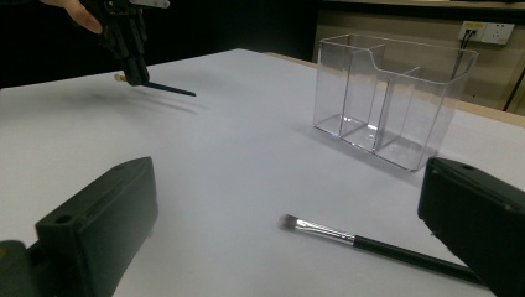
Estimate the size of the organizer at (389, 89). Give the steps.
True size: about 12.8 cm
Edges: (316, 92), (452, 112)
Size in the image = sqrt((452 - 316)^2 + (112 - 92)^2) = 137 px
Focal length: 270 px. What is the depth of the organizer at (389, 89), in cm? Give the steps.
Depth = focal length * true size / size in the image = 270 * 12.8 / 137 = 25.2 cm
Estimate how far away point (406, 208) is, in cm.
20.7
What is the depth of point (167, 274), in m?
0.164
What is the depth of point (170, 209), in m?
0.211
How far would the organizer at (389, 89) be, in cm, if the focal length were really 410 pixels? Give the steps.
Depth = focal length * true size / size in the image = 410 * 12.8 / 137 = 38.3 cm
